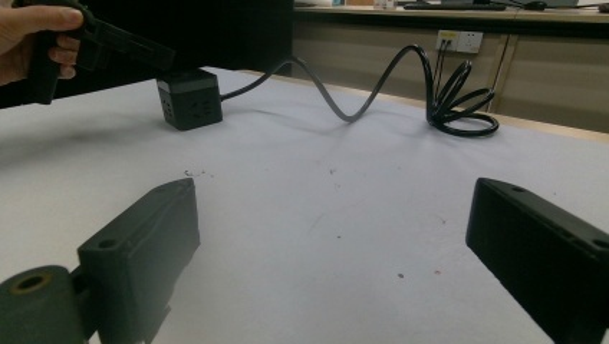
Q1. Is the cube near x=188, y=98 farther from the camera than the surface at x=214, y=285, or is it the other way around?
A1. the cube near x=188, y=98

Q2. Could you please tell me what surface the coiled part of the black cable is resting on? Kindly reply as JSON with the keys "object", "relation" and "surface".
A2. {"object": "coiled black cable", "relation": "on", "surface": "white table"}

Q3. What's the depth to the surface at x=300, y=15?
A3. 162.7 cm

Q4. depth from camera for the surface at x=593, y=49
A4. 109.1 cm

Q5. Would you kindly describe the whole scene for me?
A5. Two dark gripper fingers reach in from the bottom corners over a white tabletop with a few small dark marks. Further back, a black cube-shaped power strip sits with its cable running to a coil on the right, and a hand at the upper left holds a dark object. Behind the table there is a large black panel and a beige surface with wall sockets.

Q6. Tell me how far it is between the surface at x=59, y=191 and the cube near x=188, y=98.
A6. 15.6 cm

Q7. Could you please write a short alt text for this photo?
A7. A robot gripper's view of a white table with a black power cube and its cable, while a hand holds a dark object at the left.

